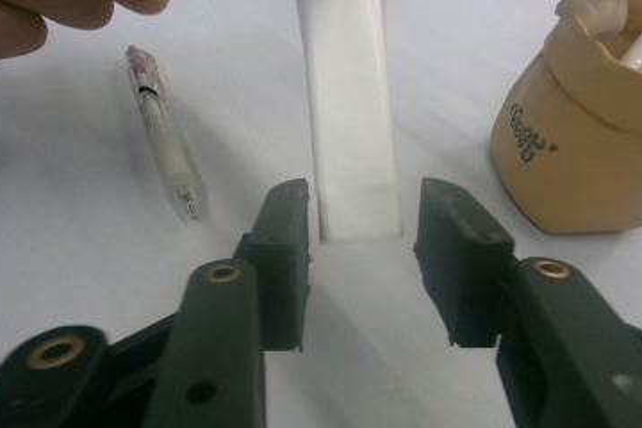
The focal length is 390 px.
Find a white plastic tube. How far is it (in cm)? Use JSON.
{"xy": [341, 22], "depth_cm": 9.7}
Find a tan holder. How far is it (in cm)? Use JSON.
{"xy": [603, 141], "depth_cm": 13.6}
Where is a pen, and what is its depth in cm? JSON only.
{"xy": [175, 164], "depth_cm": 17.2}
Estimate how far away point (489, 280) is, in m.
0.08
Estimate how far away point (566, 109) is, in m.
0.14
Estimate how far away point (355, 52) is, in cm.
9.9
